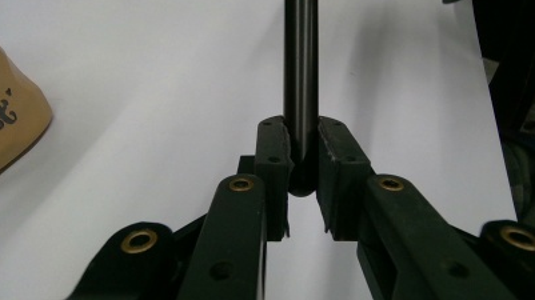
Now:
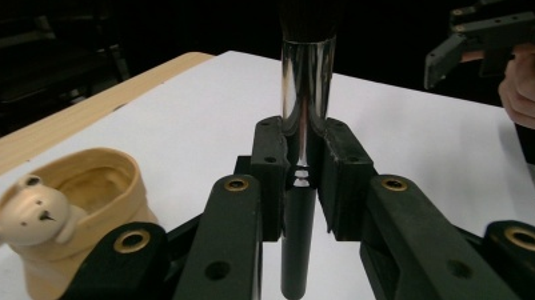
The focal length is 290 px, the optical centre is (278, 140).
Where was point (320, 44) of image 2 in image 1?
moved
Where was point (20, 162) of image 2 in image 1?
out of view
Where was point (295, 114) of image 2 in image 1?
moved
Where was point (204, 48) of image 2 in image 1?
out of view
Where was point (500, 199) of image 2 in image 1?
[445, 57]
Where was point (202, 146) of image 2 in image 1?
[106, 12]
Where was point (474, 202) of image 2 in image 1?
[418, 60]
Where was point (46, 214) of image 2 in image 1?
out of view
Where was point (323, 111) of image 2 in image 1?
moved
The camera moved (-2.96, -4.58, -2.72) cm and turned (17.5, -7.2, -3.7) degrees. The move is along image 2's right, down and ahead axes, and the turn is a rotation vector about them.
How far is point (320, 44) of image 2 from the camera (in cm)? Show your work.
Match in image 1: it moved, so can't triangulate
Depth by eye: about 7.7 cm
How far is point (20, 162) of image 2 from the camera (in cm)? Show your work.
Match in image 1: out of view, so can't triangulate
Depth by eye: about 32.4 cm
